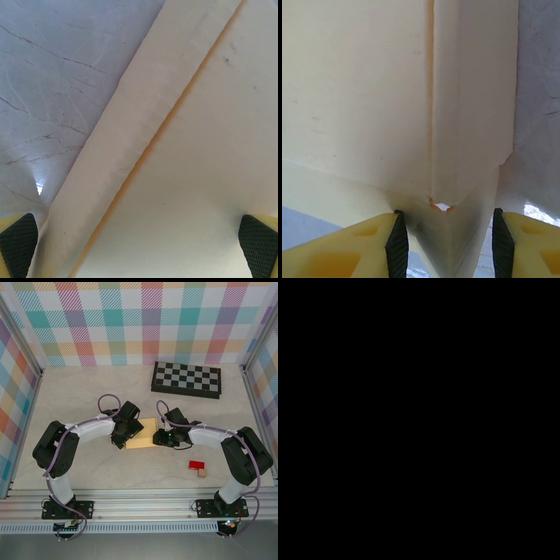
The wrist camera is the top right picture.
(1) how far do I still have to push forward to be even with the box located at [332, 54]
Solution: About 14 millimetres along the axis.
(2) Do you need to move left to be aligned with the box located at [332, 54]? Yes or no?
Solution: yes
